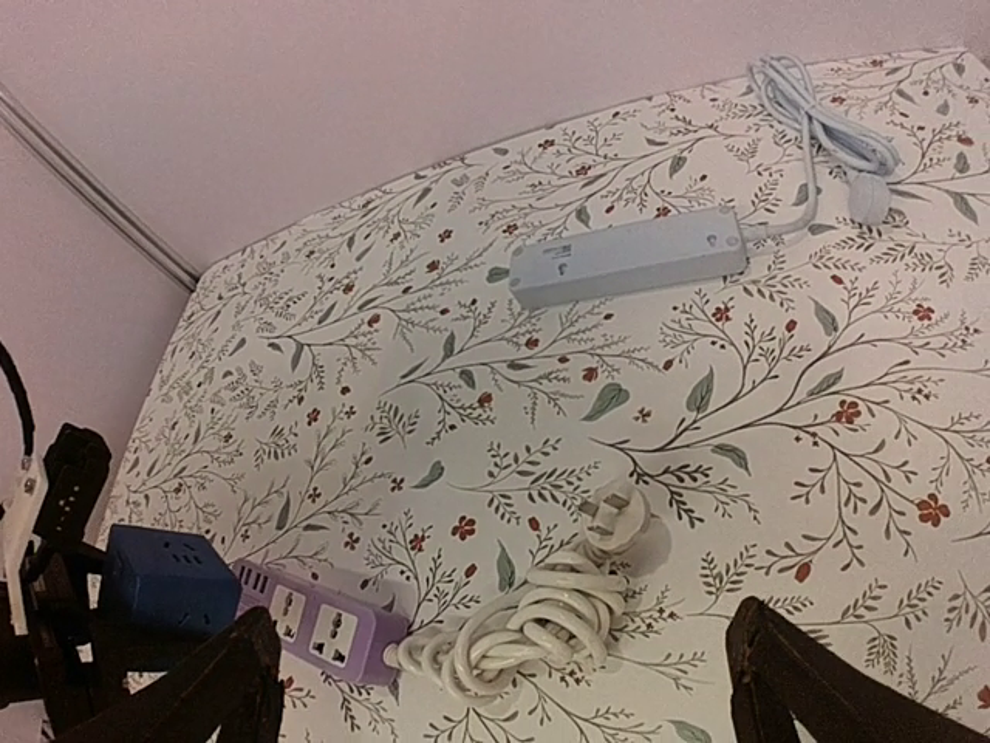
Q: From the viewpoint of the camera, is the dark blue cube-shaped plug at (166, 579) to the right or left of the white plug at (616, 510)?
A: left
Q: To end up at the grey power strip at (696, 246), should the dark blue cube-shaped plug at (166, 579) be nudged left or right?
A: right
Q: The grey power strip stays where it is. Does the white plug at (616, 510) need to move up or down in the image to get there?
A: up
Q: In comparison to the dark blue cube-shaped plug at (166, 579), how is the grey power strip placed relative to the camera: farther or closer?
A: farther
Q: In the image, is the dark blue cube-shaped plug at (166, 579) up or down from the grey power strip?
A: down
